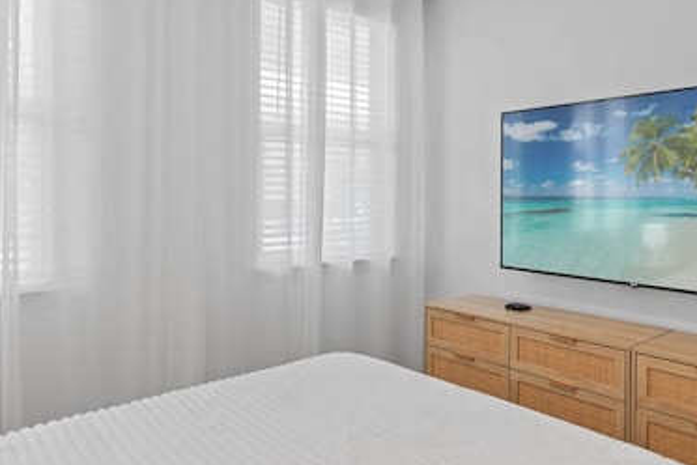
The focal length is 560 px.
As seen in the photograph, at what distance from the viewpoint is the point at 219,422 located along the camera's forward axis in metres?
1.67

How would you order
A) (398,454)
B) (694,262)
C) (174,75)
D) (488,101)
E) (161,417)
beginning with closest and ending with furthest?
(398,454) < (161,417) < (694,262) < (174,75) < (488,101)

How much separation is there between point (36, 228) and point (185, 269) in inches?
24.4

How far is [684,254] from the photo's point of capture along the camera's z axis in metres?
2.26

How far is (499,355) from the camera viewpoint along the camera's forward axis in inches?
105

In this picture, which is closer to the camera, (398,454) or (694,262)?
(398,454)

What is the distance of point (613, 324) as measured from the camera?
252 cm

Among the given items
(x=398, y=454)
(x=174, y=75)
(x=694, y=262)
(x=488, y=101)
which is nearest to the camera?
(x=398, y=454)

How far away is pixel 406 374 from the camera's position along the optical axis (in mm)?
2027

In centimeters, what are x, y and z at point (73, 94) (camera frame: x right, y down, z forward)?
(-113, -58, 240)

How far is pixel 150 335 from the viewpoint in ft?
8.65

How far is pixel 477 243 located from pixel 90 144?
213cm

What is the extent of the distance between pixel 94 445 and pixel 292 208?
1666mm

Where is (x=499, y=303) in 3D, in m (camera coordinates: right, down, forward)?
(0.84, 0.39, 3.04)

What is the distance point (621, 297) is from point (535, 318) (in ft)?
1.42

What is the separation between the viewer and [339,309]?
3.29 meters

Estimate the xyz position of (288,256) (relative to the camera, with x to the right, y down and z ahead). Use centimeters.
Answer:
(-31, 12, 303)

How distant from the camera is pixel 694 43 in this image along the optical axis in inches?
90.1

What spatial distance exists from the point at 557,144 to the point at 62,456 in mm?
2367

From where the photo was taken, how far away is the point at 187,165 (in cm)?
266

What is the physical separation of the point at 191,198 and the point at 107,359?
2.54ft

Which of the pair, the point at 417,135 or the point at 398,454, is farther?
the point at 417,135

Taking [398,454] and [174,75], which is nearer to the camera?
[398,454]
